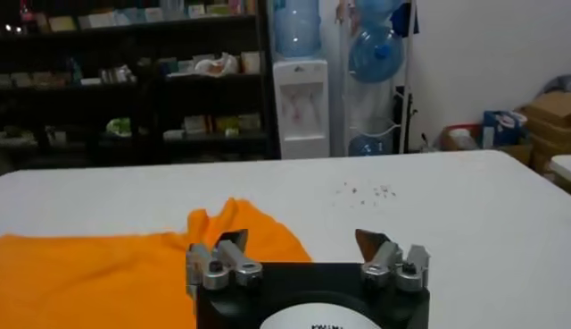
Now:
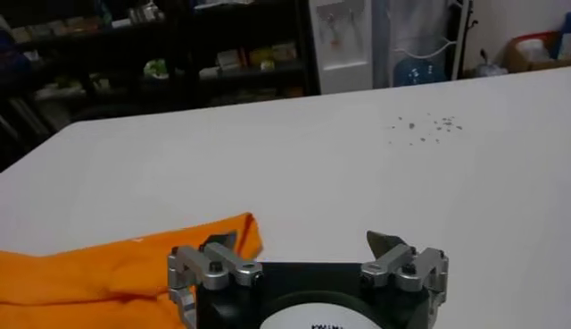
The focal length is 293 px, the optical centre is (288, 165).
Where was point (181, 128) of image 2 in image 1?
[135, 182]
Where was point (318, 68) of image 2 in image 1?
[279, 138]
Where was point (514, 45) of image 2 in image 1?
[447, 132]
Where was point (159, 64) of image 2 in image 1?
[123, 123]
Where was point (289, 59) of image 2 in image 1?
[253, 128]
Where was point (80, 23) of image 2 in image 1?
[47, 78]
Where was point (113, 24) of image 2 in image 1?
[82, 82]
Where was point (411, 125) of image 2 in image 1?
[354, 190]
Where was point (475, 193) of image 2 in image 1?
[406, 252]
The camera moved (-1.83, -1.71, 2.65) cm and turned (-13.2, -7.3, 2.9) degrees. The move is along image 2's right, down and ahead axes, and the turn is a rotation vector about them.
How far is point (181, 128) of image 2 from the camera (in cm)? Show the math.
In image 1: (135, 182)
Lens distortion: small
Corrected for the turn = (135, 182) rotated by (13.2, 7.3, -2.9) degrees = (178, 121)
Disparity in y = 121 - 128 = -7 px, too small to triangulate
Estimated depth ≈ 63.9 cm
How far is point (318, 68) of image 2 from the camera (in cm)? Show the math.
In image 1: (279, 138)
Lens distortion: small
Corrected for the turn = (279, 138) rotated by (13.2, 7.3, -2.9) degrees = (314, 66)
Disparity in x = 314 - 318 = -4 px, too small to triangulate
Estimated depth ≈ 162.8 cm
